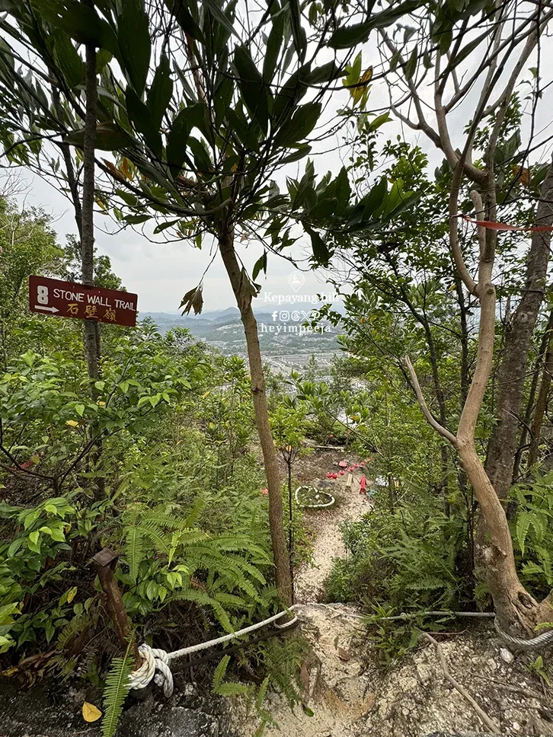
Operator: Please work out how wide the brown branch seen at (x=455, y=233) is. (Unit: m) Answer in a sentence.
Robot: To fit around the brown branch seen at (x=455, y=233), the fingers should spread 0.04 m.
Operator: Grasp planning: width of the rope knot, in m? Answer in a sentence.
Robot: The physical width of the rope knot comes out to 0.17 m.
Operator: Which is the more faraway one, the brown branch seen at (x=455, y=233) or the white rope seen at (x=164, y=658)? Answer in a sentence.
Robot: In terms of distance to the camera, between the brown branch seen at (x=455, y=233) and the white rope seen at (x=164, y=658) the larger belongs to the brown branch.
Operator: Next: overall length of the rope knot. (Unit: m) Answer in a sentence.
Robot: The overall length of the rope knot works out to 0.25 m.
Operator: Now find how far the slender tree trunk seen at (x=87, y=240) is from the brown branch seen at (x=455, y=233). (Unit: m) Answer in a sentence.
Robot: From the brown branch seen at (x=455, y=233) to the slender tree trunk seen at (x=87, y=240) it is 1.91 m.
